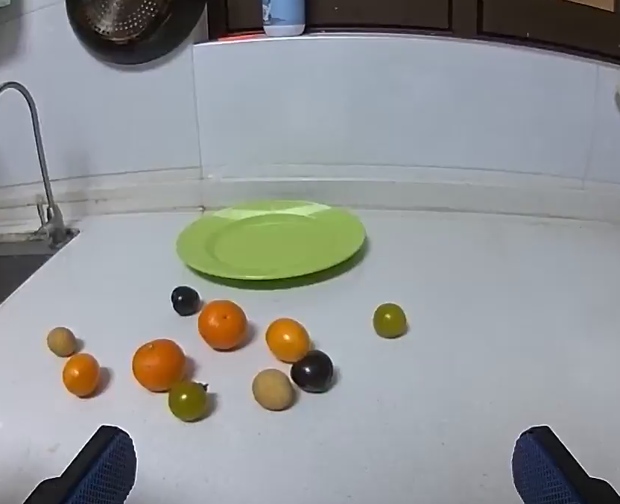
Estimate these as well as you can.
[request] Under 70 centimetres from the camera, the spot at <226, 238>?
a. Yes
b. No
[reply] a. Yes
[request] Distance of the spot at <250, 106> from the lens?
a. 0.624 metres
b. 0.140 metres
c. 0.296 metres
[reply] a. 0.624 metres
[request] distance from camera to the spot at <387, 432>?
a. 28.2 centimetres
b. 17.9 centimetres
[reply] a. 28.2 centimetres
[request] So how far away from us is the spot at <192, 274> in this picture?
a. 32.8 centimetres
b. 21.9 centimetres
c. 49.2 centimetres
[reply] c. 49.2 centimetres
